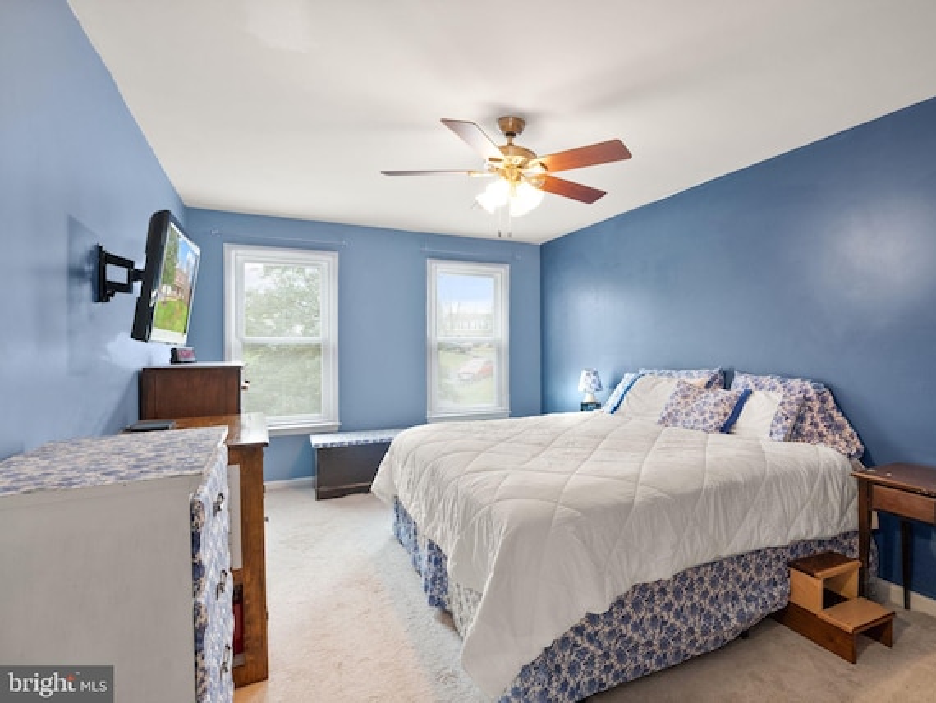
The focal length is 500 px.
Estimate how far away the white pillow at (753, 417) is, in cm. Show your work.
Edge pixels: (763, 390), (749, 437)
True size ≈ 29.4 cm
Size in pixels = √((763 − 749)² + (437 − 390)²) = 49 px
Distance = focal length × true size / size in pixels = 500 × 29.4 / 49 = 300.0 cm
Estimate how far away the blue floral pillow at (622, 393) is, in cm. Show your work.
Edge pixels: (634, 372), (606, 412)
True size ≈ 40.0 cm
Size in pixels = √((634 − 606)² + (412 − 372)²) = 49 px
Distance = focal length × true size / size in pixels = 500 × 40.0 / 49 = 408.2 cm
